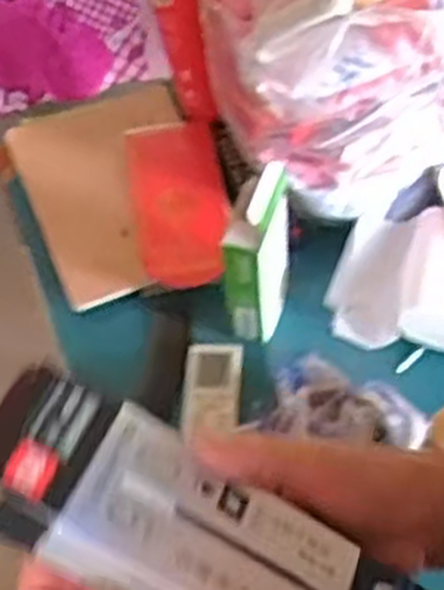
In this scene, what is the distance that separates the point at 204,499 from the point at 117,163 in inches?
25.94

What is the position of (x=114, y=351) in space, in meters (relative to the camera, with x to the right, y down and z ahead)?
(-0.102, 0.053, 0.912)

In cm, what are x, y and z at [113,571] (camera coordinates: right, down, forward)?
(-4.1, 10.5, 36.5)

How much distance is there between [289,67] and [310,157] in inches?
4.89

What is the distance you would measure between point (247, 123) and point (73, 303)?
239 millimetres

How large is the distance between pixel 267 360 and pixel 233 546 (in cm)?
49.7

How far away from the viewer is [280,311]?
34.84 inches

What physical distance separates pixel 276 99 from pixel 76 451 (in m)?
0.464

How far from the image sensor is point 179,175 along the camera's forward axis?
0.978m

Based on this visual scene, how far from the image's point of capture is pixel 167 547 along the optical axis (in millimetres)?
371

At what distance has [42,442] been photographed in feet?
1.216

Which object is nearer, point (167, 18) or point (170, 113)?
point (167, 18)

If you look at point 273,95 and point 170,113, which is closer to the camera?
point 273,95

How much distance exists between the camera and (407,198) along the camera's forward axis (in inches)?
36.20

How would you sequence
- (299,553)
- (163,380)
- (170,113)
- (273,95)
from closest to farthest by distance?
1. (299,553)
2. (273,95)
3. (163,380)
4. (170,113)

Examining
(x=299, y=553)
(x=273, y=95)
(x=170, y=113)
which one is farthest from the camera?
(x=170, y=113)

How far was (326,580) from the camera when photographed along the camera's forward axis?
38.9 centimetres

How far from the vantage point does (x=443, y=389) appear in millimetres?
861

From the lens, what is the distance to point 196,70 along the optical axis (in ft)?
3.201

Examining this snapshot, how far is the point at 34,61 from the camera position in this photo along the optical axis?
1.592 m

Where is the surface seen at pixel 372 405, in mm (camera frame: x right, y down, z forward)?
(124, 91, 781)

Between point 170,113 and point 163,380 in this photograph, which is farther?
point 170,113
